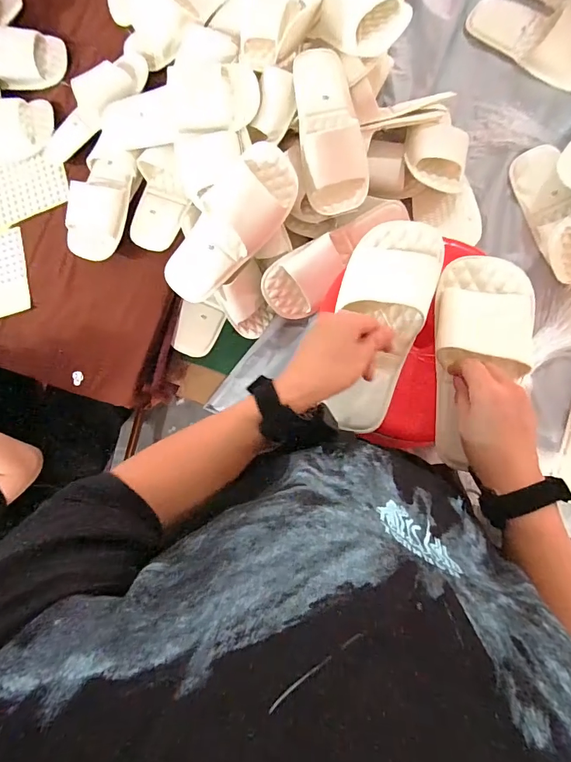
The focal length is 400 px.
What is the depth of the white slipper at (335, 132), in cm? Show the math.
Edge pixels: (320, 48), (341, 214)
Physical size parallel to the image plane ~ 25.8 cm
Apparent size = sqrt((341 - 320)**2 + (214 - 48)**2) = 167 px
Depth = focal length * physical size / apparent size = 400 * 25.8 / 167 = 61.8 cm
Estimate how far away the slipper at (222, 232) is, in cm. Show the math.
Edge pixels: (289, 159), (172, 291)
Physical size parallel to the image plane ~ 27.2 cm
Apparent size = sqrt((289 - 172)**2 + (291 - 159)**2) = 176 px
Depth = focal length * physical size / apparent size = 400 * 27.2 / 176 = 61.8 cm
